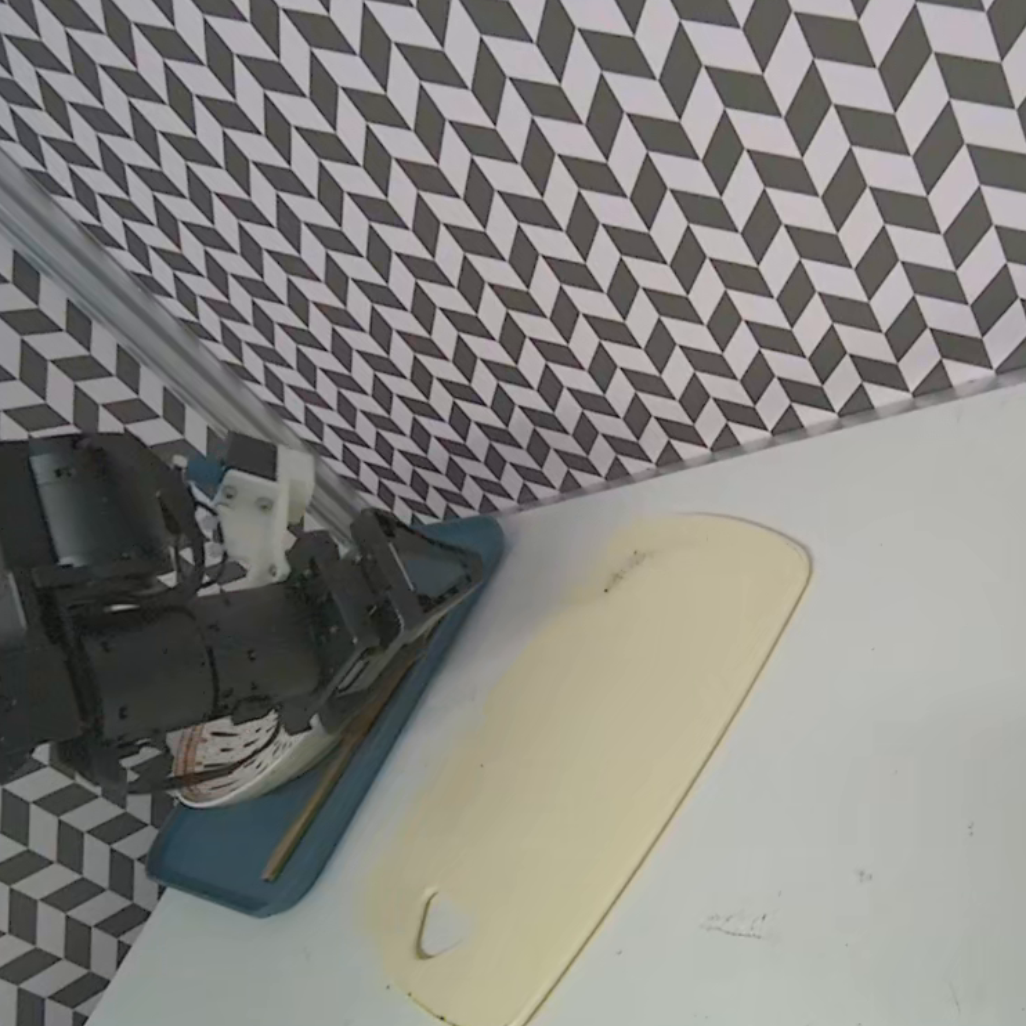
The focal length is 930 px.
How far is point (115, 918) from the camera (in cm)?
71.6
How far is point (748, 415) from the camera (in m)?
0.57
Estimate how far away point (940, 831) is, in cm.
33.9
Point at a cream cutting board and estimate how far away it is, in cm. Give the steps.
Pixel: (582, 776)
Edge pixels: (412, 1000), (739, 520)
Apparent span = √((739 − 412)² + (1000 − 520)²) = 581 px
Real span ≈ 27.8 cm
Depth = focal length × real span / apparent span = 930 × 27.8 / 581 = 44.5 cm
